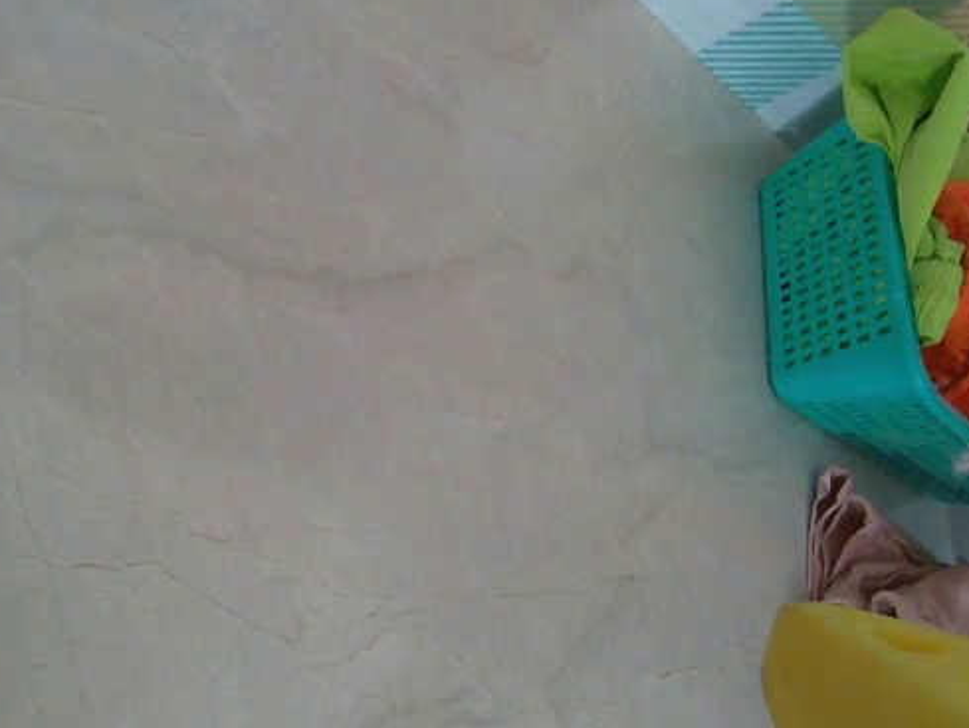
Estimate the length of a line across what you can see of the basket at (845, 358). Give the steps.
Actual span ≈ 26.7 cm
Edge pixels: (787, 165), (915, 483)
Span in pixels = √((915 − 787)² + (483 − 165)²) = 343 px
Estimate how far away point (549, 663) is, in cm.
35.6
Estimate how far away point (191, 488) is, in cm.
27.2
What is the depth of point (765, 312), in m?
0.576
